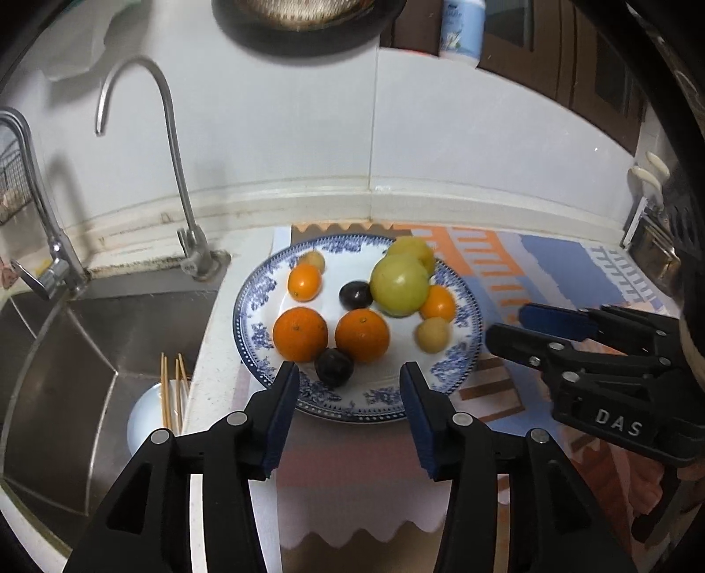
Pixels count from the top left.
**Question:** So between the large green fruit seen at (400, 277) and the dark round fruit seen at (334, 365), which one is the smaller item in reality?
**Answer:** The dark round fruit

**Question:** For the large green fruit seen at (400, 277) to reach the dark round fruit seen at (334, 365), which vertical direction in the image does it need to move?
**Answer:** Down

